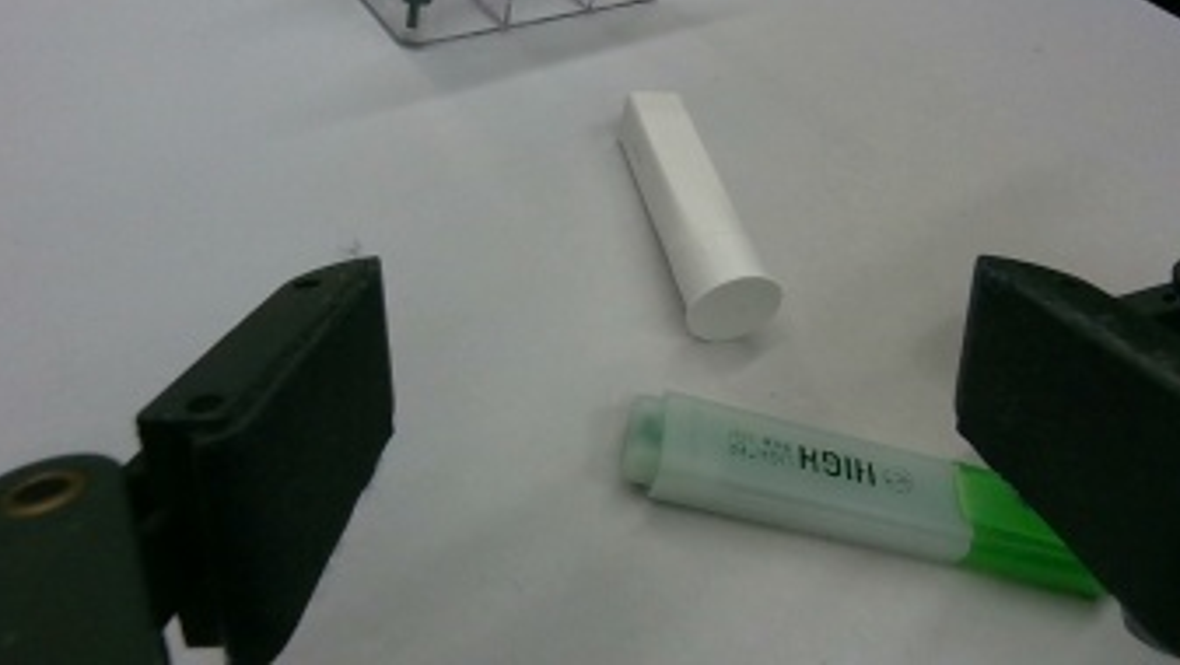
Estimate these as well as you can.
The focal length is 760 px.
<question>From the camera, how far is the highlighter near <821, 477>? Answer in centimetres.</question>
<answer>17.4 cm</answer>
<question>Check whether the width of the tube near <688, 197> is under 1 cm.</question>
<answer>no</answer>
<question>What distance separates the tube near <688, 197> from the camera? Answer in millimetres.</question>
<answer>221 mm</answer>
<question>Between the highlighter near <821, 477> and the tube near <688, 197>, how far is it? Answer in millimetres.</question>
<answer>86 mm</answer>
